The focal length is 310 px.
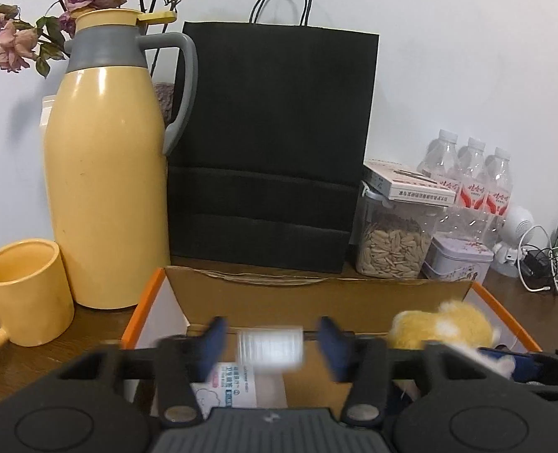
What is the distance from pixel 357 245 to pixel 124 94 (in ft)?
1.150

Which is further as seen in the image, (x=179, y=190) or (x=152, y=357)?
(x=179, y=190)

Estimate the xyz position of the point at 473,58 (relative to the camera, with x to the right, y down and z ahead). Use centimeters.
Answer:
(33.7, -29.8, 40.3)

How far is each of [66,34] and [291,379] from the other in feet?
1.737

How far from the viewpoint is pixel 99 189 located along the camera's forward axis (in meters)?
0.248

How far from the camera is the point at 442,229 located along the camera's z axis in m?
0.463

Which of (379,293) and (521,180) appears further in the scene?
(521,180)

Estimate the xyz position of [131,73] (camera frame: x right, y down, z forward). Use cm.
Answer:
(-13.7, -14.7, 24.3)

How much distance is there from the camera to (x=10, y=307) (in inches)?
7.53

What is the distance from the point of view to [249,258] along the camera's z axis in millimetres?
419

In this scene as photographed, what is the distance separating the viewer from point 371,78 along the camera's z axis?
329 mm

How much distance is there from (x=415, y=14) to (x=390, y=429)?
1.813ft

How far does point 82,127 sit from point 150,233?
0.129 metres

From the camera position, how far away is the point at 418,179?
0.375m

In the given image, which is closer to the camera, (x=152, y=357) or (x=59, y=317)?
(x=152, y=357)

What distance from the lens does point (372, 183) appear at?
1.259ft

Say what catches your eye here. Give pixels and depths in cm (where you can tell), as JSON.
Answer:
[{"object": "yellow thermos", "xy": [104, 176], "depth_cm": 24.7}, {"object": "black paper bag", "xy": [270, 147], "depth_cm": 37.6}, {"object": "small white ribbed cylinder", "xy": [270, 350]}, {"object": "tin", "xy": [458, 260], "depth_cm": 39.4}]

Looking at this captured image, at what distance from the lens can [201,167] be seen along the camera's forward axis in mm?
387
